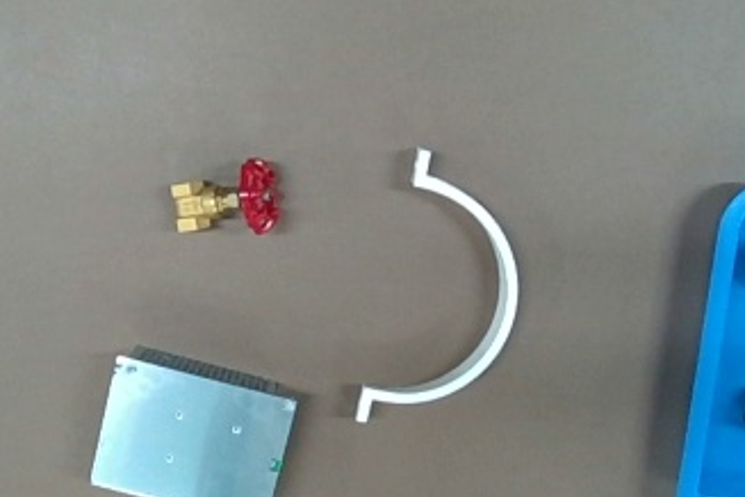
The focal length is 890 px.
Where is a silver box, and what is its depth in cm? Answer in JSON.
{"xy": [194, 432], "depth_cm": 62.3}
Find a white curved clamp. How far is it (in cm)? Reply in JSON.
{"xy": [509, 286], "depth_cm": 61.5}
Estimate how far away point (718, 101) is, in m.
0.613
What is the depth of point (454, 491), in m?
0.661
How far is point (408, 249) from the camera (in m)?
0.635
